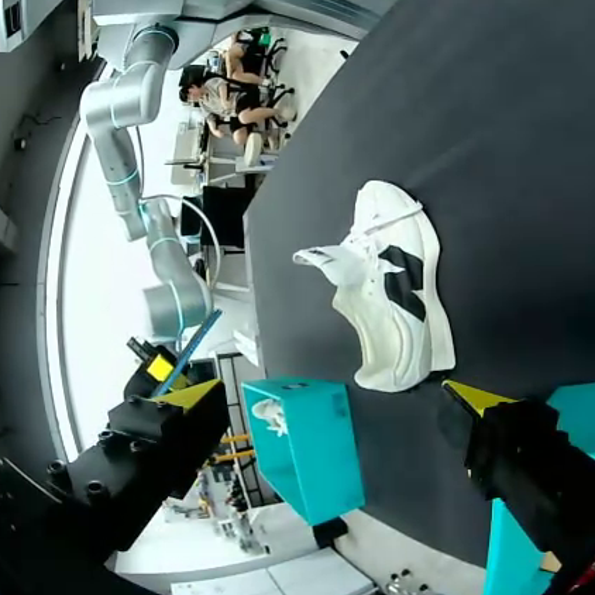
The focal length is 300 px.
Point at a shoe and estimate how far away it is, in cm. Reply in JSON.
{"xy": [382, 270], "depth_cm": 35.0}
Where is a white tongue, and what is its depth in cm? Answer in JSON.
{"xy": [339, 262], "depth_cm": 32.3}
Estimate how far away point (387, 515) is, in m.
0.452
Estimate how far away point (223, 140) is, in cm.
315.9
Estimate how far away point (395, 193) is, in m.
0.388
